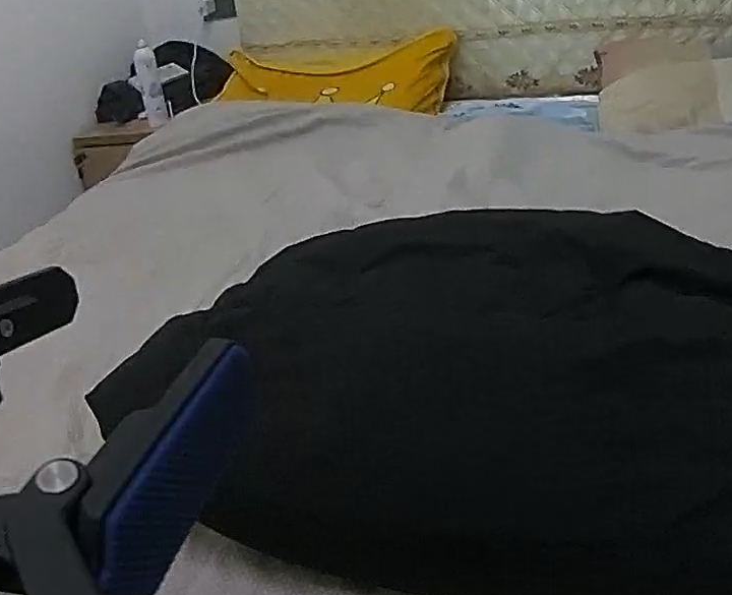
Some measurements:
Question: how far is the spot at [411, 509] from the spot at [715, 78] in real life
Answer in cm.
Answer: 103.0 cm.

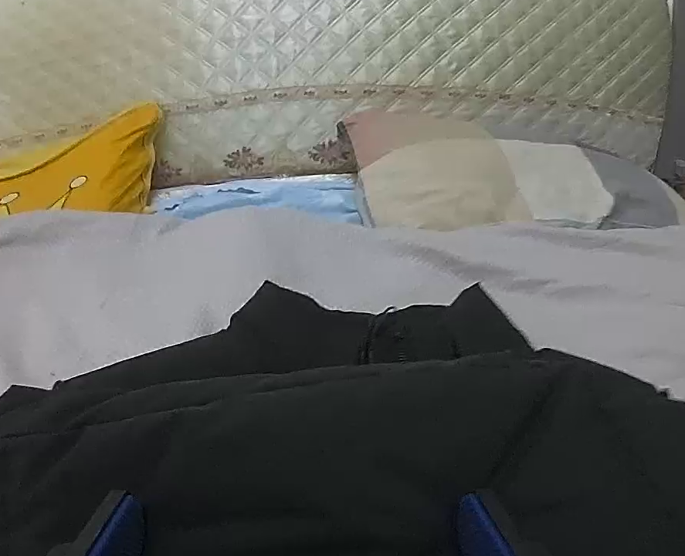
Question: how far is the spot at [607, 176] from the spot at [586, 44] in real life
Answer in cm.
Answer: 35.6 cm.

